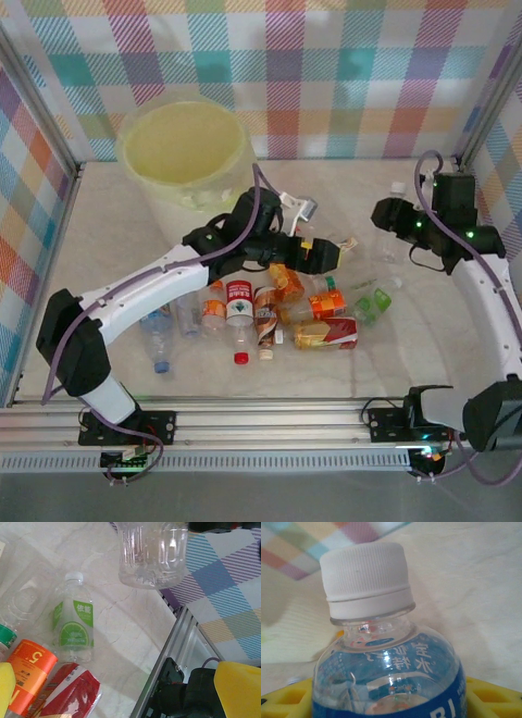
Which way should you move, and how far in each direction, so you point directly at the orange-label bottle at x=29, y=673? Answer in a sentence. Shift it 10.1 centimeters to the left and 11.5 centimeters down.
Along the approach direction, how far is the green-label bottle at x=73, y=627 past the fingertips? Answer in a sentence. That'd be 18.6 centimeters.
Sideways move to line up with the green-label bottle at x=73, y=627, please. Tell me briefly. Should be 5.9 centimeters to the left.
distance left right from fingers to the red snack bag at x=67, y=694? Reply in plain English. 5.9 centimeters to the left to line up with the red snack bag at x=67, y=694.
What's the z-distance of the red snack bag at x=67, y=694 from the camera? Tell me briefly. 25.7 centimeters from the camera.
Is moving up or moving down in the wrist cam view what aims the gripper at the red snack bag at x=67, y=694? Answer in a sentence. The answer is down.
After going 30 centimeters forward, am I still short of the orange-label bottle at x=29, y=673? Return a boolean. false
